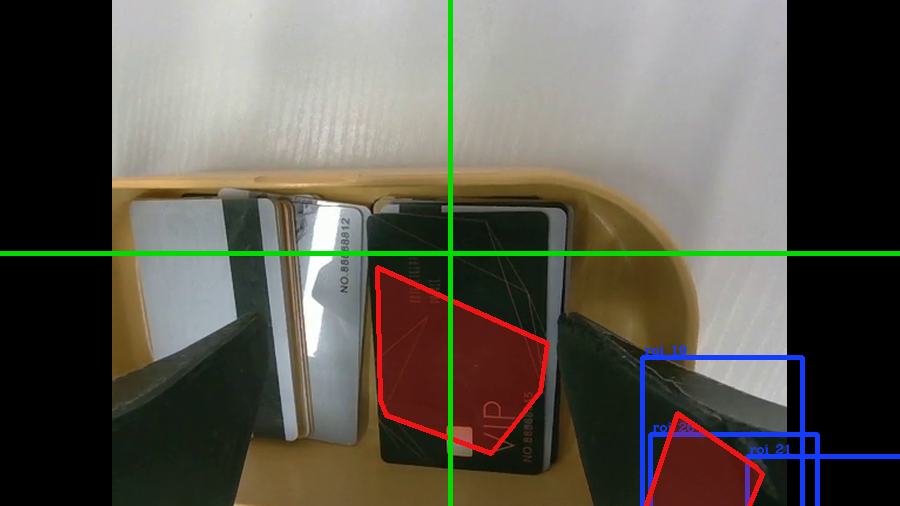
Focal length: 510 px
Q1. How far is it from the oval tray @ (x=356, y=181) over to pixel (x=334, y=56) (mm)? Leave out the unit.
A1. 43

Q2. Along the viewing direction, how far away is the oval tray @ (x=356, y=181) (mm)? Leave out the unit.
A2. 151

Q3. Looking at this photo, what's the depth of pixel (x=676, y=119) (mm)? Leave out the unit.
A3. 150

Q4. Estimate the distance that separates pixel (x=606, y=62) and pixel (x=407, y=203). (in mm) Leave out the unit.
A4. 70

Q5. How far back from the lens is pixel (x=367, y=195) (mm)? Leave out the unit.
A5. 159

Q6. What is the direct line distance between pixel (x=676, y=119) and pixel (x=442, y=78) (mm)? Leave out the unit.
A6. 69

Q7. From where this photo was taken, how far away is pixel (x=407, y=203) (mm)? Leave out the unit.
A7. 150

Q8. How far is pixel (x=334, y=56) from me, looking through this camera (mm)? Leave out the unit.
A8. 160

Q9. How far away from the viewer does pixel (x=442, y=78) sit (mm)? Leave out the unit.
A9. 157

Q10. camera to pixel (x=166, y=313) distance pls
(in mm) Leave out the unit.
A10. 171

